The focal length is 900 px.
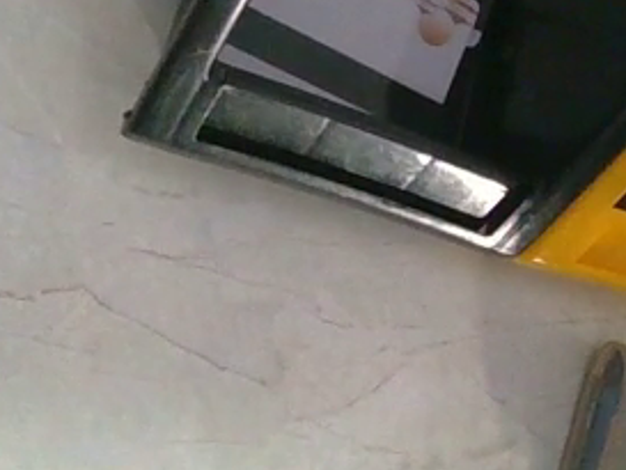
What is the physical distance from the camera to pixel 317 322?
27.1cm

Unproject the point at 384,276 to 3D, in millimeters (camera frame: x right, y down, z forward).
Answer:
(22, 12, 281)

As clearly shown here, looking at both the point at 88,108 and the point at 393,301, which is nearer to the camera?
the point at 88,108

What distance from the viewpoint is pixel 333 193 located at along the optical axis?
24.1cm

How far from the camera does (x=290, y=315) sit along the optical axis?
10.53 inches

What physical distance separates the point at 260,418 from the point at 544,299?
10.7cm

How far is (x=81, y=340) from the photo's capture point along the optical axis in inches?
9.54

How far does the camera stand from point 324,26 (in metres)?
0.261

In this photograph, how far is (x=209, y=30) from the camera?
194mm

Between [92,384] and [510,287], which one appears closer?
[92,384]

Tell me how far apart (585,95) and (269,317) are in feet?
0.359

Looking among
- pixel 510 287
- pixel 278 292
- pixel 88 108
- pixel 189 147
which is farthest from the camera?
pixel 510 287

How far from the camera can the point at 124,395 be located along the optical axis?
0.247 metres

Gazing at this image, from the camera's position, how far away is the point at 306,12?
0.258 meters

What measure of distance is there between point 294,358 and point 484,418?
0.235 feet

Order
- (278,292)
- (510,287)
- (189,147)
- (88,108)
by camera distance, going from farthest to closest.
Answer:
(510,287) → (278,292) → (88,108) → (189,147)

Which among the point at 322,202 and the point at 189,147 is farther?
the point at 322,202

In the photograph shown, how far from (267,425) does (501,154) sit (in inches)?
4.11

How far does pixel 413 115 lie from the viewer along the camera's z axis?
0.278 meters

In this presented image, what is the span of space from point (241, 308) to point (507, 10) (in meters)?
0.126

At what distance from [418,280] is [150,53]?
108mm

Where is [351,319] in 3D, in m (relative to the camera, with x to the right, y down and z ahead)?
(0.012, 0.025, 0.276)

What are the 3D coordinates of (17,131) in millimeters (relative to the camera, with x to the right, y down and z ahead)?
(-75, -27, 234)
